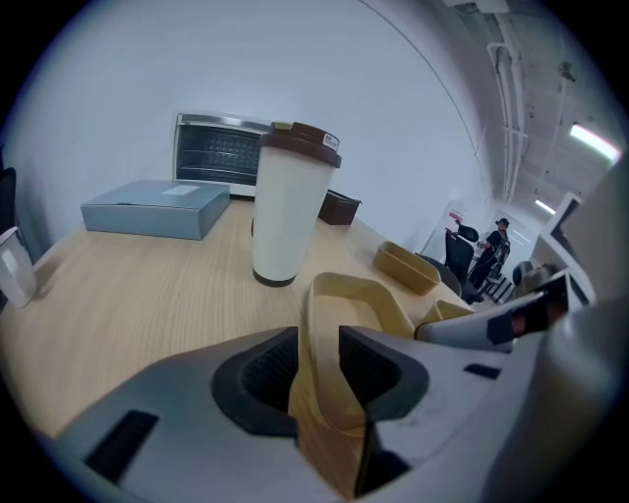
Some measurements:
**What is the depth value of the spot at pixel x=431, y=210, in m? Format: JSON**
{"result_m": 1.481}

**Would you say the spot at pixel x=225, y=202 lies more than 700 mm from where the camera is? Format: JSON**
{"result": false}

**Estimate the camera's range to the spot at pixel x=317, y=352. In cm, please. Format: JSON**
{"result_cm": 13.8}

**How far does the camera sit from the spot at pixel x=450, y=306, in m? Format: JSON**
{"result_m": 0.205}

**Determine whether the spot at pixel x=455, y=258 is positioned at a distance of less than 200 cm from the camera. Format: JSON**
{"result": true}

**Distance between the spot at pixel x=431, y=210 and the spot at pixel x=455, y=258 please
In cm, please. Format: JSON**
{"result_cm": 62.9}

